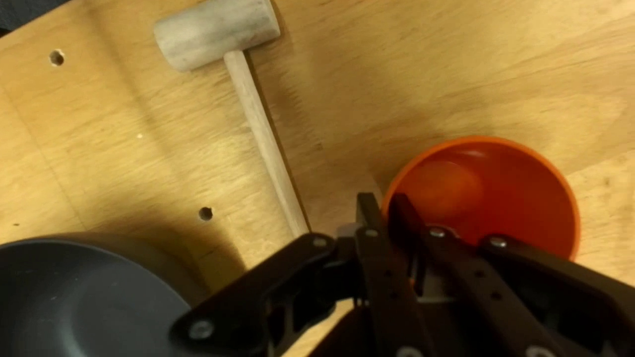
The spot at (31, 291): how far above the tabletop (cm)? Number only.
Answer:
1.5
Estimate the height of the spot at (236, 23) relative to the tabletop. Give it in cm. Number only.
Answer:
2.1
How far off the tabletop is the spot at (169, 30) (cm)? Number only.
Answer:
2.5
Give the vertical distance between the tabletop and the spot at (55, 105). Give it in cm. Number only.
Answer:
0.0
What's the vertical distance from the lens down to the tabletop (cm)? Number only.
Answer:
22.8
